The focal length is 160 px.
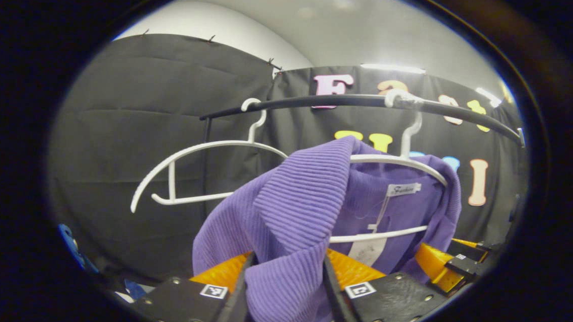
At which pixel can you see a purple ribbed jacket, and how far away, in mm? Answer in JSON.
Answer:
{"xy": [303, 203], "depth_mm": 89}

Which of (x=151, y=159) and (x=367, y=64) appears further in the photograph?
(x=367, y=64)

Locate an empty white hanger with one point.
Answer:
[214, 145]

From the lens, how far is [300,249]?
75 mm

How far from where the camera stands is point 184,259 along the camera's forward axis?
2.199 feet

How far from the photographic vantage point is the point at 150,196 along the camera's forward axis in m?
0.592

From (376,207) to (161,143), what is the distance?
918mm

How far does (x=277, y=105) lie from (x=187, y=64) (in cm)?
95.1

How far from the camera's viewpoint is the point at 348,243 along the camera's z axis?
0.145 m

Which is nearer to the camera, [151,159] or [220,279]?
[220,279]

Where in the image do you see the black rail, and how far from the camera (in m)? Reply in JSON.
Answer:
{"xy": [343, 101], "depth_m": 0.189}

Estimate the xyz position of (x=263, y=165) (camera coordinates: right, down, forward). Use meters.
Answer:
(-0.158, 0.037, 1.097)

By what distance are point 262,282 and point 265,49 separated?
84.05 inches

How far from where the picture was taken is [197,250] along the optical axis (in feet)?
0.372

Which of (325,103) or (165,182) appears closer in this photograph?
(325,103)

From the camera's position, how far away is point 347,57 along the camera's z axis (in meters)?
2.181

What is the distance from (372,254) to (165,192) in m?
0.916

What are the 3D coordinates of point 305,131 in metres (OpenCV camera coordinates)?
(0.129, -0.227, 1.047)

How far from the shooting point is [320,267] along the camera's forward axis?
7.8 centimetres

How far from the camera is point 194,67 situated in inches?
28.63
